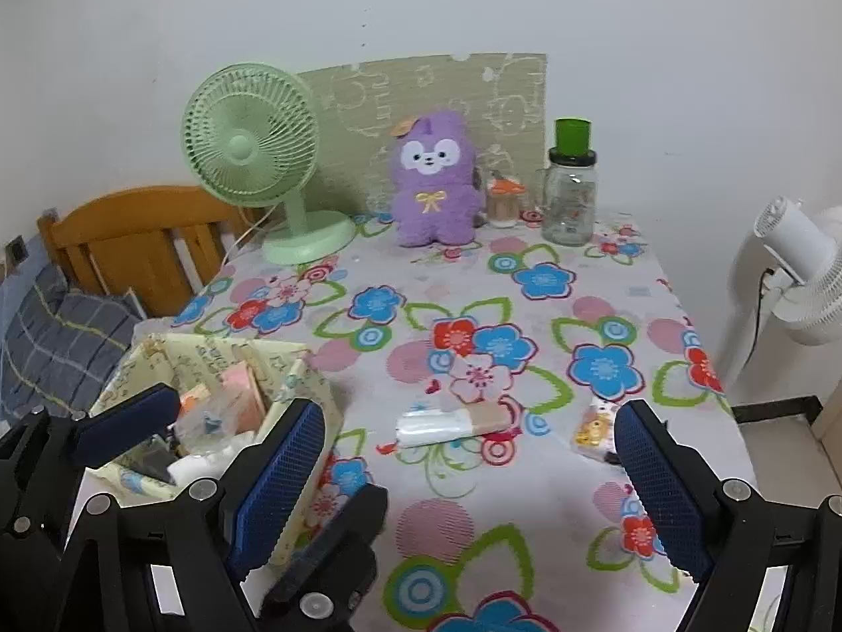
> How far off is the green fan at column 252, row 131 from the purple plush toy at column 436, row 203, in centimeters?
28.7 cm
> What does the purple plush toy measure across, in centimeters?
12.5 cm
> Of the purple plush toy and the green fan at column 252, row 131, which is a longer way from the camera?
the purple plush toy
> depth of the small white fan at column 805, row 302
Use centimeters.
54.5 cm
